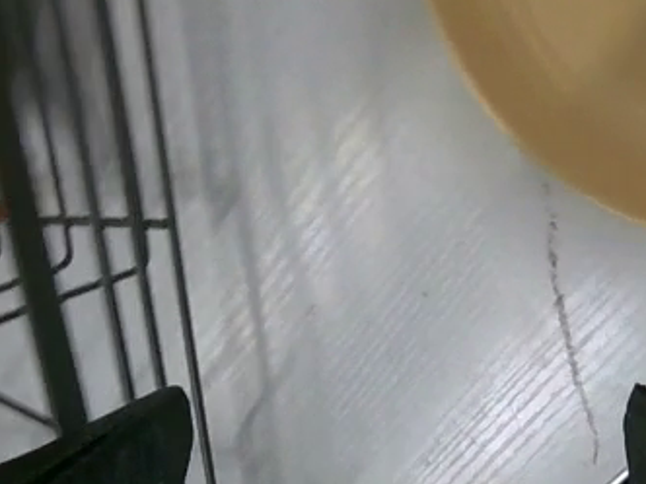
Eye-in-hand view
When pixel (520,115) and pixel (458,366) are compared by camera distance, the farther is pixel (458,366).
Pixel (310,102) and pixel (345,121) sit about 13 mm from each other.
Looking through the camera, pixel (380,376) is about 269 mm away.
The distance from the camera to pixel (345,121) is 250 mm.
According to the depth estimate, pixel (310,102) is 252 mm from the camera.
